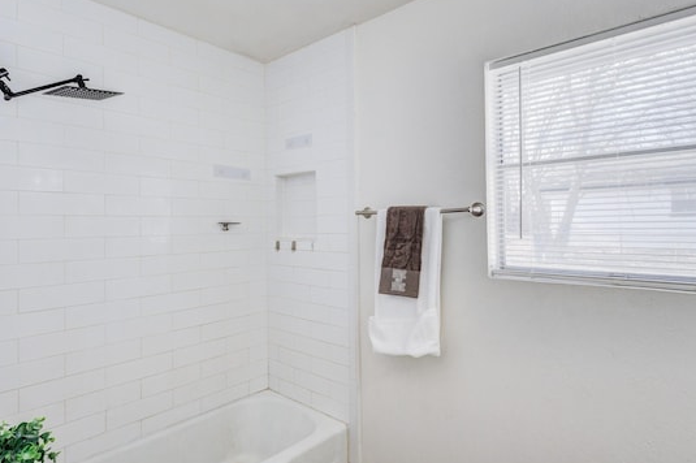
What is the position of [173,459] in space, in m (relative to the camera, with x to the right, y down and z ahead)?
(-0.95, 1.25, 2.34)

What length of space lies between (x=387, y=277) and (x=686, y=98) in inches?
52.5

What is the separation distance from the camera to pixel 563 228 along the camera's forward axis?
4.97 feet

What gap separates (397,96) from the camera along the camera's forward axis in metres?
2.07

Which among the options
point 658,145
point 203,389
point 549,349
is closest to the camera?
point 658,145

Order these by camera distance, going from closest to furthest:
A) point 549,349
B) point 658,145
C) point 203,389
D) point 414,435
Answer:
point 658,145 < point 549,349 < point 414,435 < point 203,389

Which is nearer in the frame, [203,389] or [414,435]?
[414,435]

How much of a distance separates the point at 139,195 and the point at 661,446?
100 inches

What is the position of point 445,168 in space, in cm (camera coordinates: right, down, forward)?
(46, -30, 189)

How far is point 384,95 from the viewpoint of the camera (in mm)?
2129

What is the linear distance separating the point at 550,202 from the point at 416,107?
810 mm

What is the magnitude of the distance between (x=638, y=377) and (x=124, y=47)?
2.77 m

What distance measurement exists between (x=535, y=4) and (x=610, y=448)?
5.67 ft

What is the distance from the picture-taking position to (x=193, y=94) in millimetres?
2480

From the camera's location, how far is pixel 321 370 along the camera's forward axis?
2.48 meters

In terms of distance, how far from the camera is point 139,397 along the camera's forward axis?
2.27 m

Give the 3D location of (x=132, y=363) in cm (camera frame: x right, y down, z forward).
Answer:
(-113, 69, 224)

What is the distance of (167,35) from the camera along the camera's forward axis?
92.6 inches

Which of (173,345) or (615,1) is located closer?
(615,1)

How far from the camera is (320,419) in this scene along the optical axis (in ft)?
7.84

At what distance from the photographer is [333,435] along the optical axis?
2.24m

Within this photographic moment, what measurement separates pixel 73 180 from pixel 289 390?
171 cm

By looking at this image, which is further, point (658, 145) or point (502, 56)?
point (502, 56)
